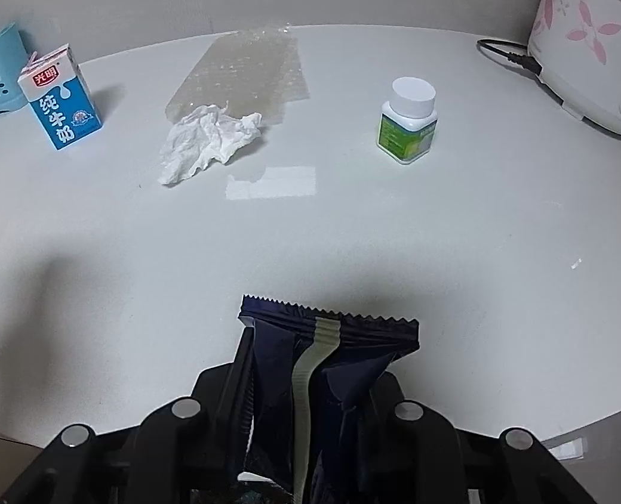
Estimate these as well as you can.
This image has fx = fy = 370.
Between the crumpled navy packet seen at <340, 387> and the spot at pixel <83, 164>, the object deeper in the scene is the spot at pixel <83, 164>.
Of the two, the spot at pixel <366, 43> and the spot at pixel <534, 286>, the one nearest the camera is the spot at pixel <534, 286>.
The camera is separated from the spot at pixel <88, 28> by 42.2 centimeters.
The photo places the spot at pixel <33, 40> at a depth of 40.9 centimeters.
